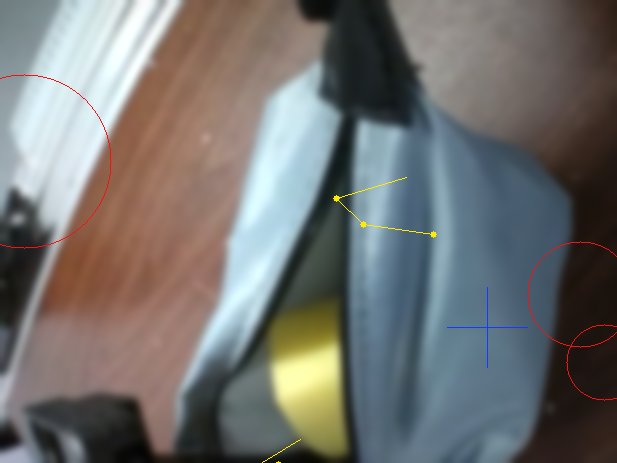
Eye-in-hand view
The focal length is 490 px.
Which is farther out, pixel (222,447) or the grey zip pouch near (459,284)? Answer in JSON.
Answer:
{"answer": "pixel (222,447)"}
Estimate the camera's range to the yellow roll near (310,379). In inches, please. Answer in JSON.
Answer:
{"answer_in": 3.9}
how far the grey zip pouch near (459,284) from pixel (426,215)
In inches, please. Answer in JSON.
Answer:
{"answer_in": 0.6}
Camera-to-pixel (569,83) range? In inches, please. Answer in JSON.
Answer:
{"answer_in": 6.2}
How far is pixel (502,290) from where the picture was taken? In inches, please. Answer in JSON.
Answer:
{"answer_in": 3.7}
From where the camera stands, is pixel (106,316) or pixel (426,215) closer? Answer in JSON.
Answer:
{"answer": "pixel (426,215)"}
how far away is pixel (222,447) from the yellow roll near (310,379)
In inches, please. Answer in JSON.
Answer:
{"answer_in": 1.5}
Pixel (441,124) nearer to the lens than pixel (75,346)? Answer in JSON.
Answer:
{"answer": true}
